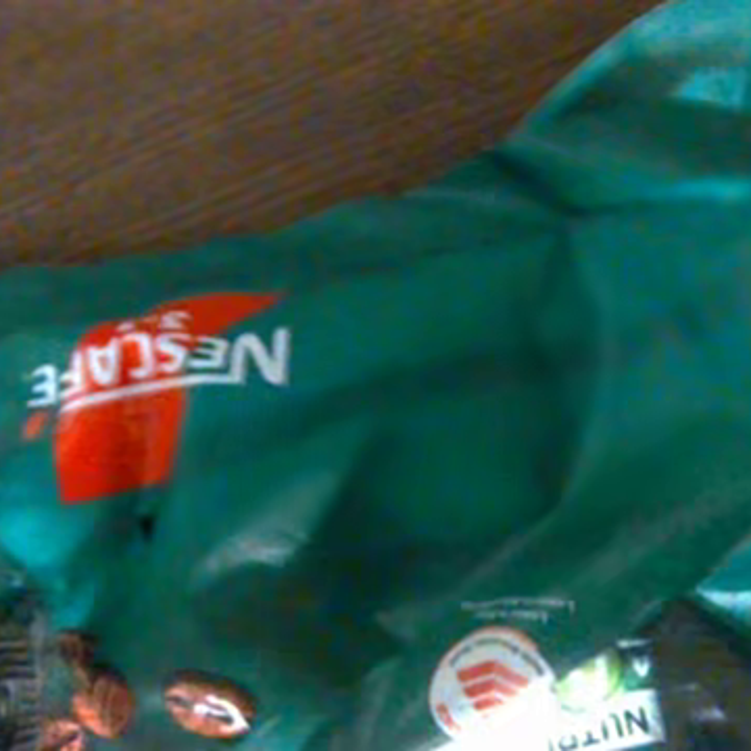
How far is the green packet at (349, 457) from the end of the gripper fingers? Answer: Approximately 0.031m.
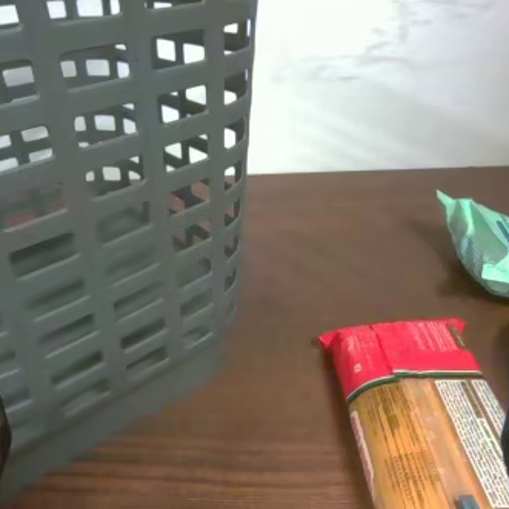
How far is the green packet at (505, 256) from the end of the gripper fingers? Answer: Approximately 0.325m.
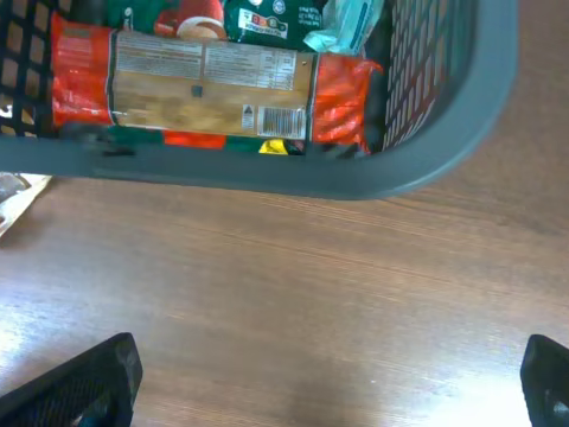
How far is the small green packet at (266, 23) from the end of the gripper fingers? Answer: Approximately 0.345m.
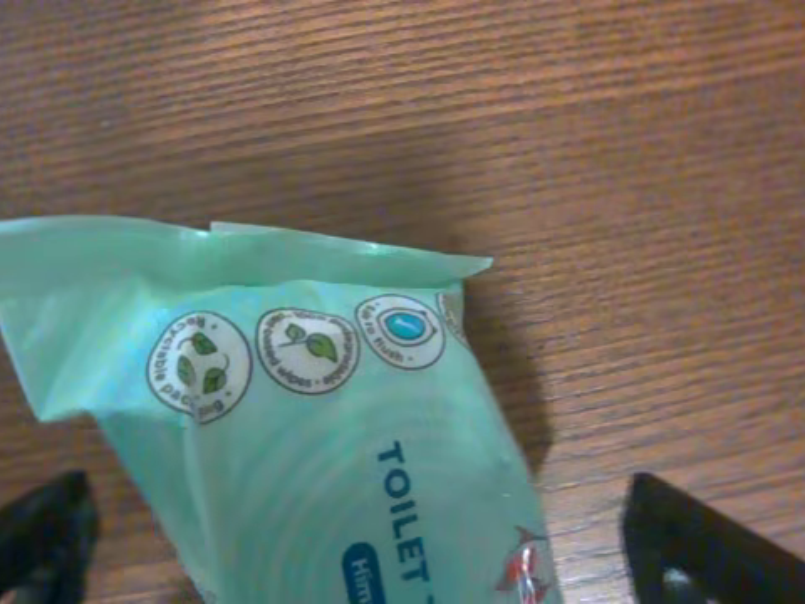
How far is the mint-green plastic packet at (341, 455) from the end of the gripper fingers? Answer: Approximately 0.027m.
